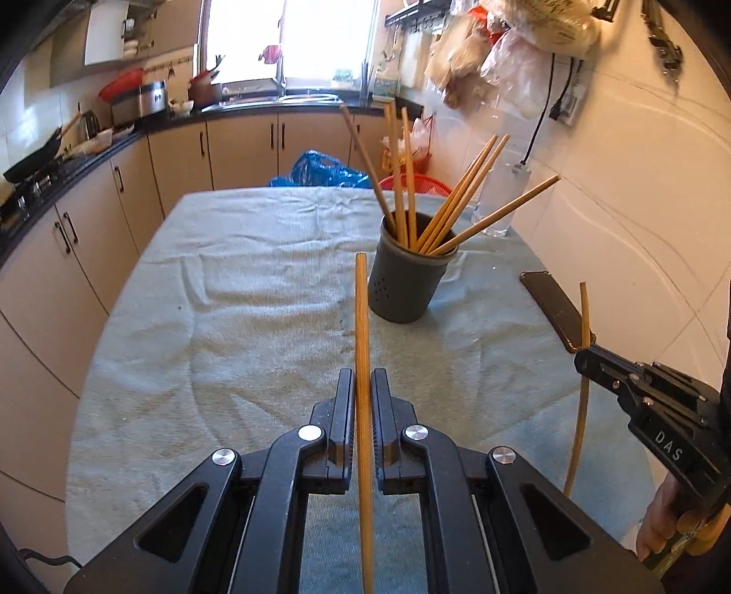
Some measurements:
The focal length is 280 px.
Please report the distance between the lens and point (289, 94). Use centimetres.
133.4 centimetres.
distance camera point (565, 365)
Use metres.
0.303 metres.
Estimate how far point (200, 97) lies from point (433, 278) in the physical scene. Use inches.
68.5 inches.
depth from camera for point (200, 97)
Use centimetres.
107.7 centimetres.
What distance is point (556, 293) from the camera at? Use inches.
15.5 inches.
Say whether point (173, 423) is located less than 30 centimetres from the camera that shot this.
Yes.
